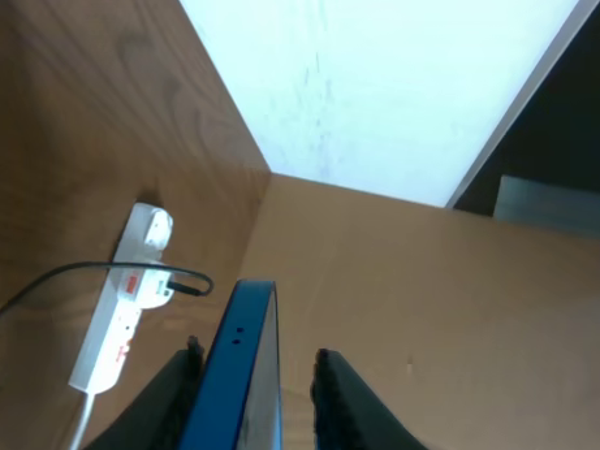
Question: camera to pixel <7, 30> distance pls
[centimeters] Leave out the unit.
Answer: 26.0

Question: 10 centimeters: is pixel <34, 321> farther than that from the camera? Return a boolean.
Answer: true

Question: Between pixel <59, 373> and pixel <210, 107>, which is nearer the lens?
Answer: pixel <59, 373>

Question: In terms of depth, which comes first from the camera: pixel <7, 308> or pixel <562, 397>?
Answer: pixel <7, 308>

Question: Next, the distance between pixel <7, 308> and pixel <59, 373>. [centimeters] Leave out the unit.
Answer: 11.8

Question: Can you tell if pixel <423, 198> is more than 200 centimeters away from the camera? Return a boolean.
Answer: false

